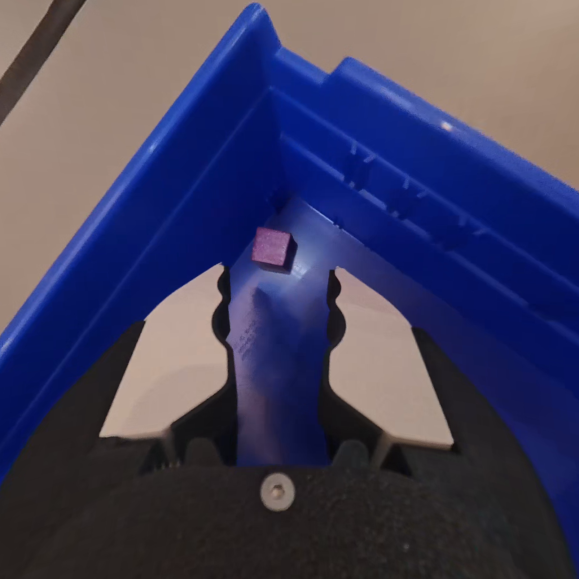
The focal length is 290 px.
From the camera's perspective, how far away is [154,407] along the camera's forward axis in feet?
0.214

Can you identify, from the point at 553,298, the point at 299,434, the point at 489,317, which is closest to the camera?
the point at 553,298

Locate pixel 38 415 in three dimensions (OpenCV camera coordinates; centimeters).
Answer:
(-10.8, 5.4, 12.1)

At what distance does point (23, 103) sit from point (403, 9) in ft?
0.909

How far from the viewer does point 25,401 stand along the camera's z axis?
110mm

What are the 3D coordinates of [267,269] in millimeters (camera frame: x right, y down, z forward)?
(-14, -13, 181)

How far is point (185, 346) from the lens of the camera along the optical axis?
0.082 m

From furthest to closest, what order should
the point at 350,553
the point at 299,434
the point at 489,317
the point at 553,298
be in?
1. the point at 299,434
2. the point at 489,317
3. the point at 553,298
4. the point at 350,553

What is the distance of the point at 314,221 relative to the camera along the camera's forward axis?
0.602 ft

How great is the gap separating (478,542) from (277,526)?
3.1cm

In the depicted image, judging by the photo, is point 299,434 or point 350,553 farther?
point 299,434

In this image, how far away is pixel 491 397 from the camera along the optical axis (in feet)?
0.547

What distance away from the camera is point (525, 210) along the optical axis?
0.280ft

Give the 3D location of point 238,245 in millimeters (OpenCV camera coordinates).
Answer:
(-31, -27, 175)

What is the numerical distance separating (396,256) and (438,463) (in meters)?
0.121

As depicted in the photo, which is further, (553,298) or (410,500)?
(553,298)

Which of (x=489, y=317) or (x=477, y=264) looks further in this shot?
(x=489, y=317)

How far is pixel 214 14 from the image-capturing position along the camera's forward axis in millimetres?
202

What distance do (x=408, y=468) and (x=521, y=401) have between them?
15.2 centimetres

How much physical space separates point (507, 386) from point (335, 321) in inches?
5.11

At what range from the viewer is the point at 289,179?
17.1 cm

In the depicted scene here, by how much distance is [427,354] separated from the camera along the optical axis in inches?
3.30

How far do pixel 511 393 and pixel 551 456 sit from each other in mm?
38
